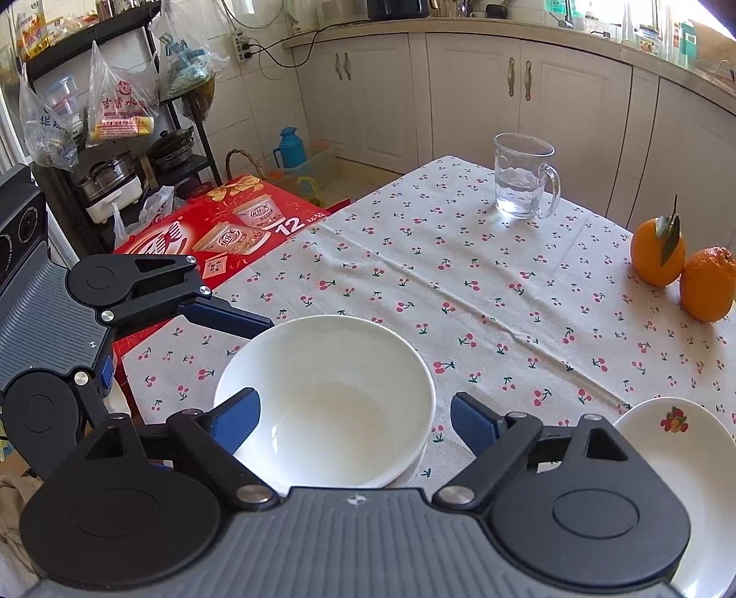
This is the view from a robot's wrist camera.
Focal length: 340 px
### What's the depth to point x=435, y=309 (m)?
0.32 m

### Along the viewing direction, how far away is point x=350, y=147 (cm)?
167 cm

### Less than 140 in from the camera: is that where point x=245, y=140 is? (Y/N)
Y

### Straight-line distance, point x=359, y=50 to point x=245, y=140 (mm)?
754 mm

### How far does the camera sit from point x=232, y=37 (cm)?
117 cm

